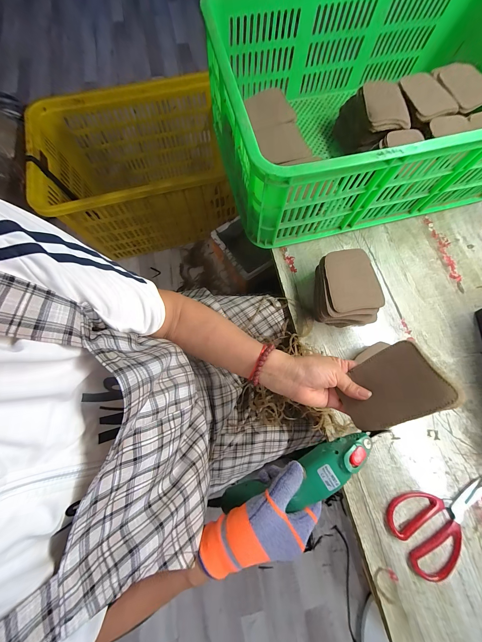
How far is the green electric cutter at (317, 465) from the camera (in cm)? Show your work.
Edges: (208, 503), (386, 431)
Physical size across the view ~ 24.7 cm
Size in pixels = sqrt((386 - 208)**2 + (503 - 431)**2) = 192 px
Focal length ~ 230 px
Distance from the camera = focal length * physical size / size in pixels = 230 * 24.7 / 192 = 29.6 cm
